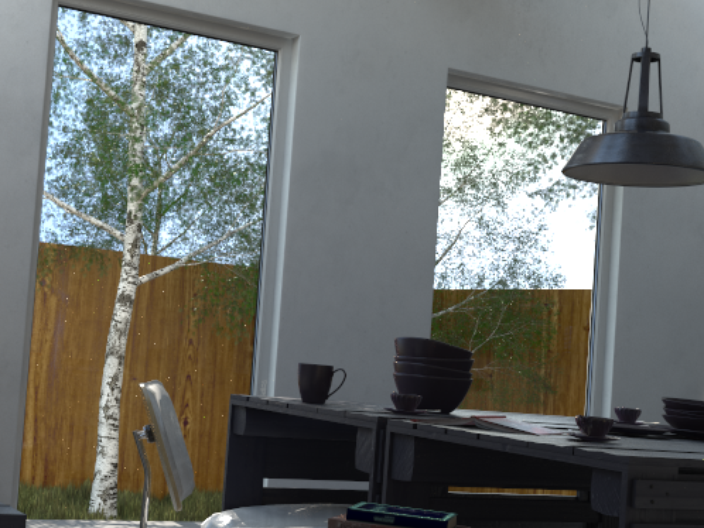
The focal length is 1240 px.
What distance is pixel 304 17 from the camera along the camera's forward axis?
15.4ft

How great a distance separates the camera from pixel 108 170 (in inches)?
171

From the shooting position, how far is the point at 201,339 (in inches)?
178

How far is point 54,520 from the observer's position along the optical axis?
165 inches

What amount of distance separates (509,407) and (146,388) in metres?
2.46

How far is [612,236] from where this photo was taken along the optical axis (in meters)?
5.59

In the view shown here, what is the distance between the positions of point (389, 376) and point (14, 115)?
1769 mm

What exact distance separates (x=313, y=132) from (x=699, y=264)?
209cm

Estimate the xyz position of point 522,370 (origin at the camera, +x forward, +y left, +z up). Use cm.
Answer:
(533, -70, -45)

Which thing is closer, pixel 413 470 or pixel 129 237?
pixel 413 470

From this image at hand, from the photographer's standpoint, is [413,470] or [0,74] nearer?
[413,470]

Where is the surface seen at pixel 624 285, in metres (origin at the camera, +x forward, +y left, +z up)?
(5.56, -1.17, -0.10)

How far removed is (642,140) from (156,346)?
1.88 meters

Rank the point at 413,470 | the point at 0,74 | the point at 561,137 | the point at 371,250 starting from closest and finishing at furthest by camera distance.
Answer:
1. the point at 413,470
2. the point at 0,74
3. the point at 371,250
4. the point at 561,137

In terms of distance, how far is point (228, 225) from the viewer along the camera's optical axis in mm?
4599

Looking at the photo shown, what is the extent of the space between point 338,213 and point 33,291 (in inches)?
48.9

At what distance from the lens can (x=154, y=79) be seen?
4.45 metres

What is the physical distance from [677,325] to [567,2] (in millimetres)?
1518

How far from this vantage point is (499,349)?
5.27 metres

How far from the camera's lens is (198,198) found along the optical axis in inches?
179

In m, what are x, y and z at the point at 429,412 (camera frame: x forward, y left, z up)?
(3.56, -0.21, -0.43)

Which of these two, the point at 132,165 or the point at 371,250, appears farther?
the point at 371,250

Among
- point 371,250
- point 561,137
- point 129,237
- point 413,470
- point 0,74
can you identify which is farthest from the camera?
point 561,137
